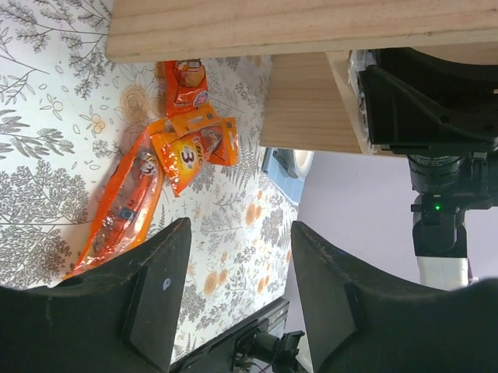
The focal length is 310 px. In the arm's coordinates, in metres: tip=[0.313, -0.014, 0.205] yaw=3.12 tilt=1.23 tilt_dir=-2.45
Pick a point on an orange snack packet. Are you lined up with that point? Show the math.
Orange snack packet: at (185, 74)
Going straight down, the gripper lands at: (16, 188)
Error right in the picture ≈ 0.176 m
Error up in the picture ≈ 0.104 m
Picture right, in the arm's axes = (cos(yaw), sin(yaw)) = (cos(3.12), sin(3.12)) = (-1.000, 0.022)
Picture up, in the arm's axes = (-sin(yaw), cos(yaw)) = (-0.022, -1.000)
Move = error right · picture right + error up · picture up = 0.176 · (-1.000, 0.022) + 0.104 · (-0.022, -1.000) = (-0.178, -0.100) m
New position = tip + move = (0.313, -0.014) + (-0.178, -0.100) = (0.135, -0.114) m
Length of the move = √((-0.178)² + (-0.100)²) = 0.204 m
Lined up (within 0.02 m)? 0.204 ≥ 0.02, so no
